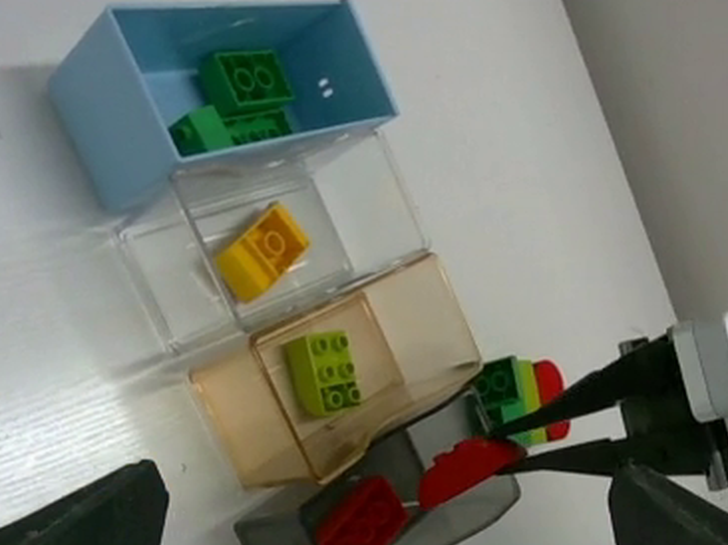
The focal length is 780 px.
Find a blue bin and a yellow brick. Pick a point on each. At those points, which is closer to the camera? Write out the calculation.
Blue bin: pixel (102, 96), depth ≈ 35.9 cm
Yellow brick: pixel (261, 249), depth ≈ 44.0 cm
Compare the depths: 35.9 < 44.0
Answer: blue bin
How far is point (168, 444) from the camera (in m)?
0.394
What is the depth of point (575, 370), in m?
0.697
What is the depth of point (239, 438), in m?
0.407
